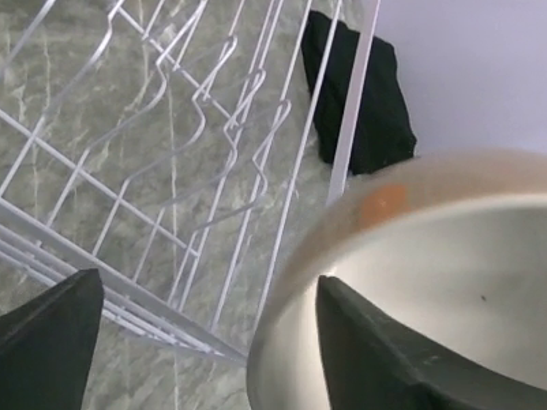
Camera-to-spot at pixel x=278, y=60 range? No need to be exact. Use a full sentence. The camera sees the spot at pixel x=278, y=60 at a depth of 51 centimetres.
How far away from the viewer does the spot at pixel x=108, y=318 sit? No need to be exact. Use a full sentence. The estimated depth of the spot at pixel x=108, y=318 from the camera is 31 centimetres.
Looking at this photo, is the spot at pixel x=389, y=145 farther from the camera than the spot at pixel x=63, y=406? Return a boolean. True
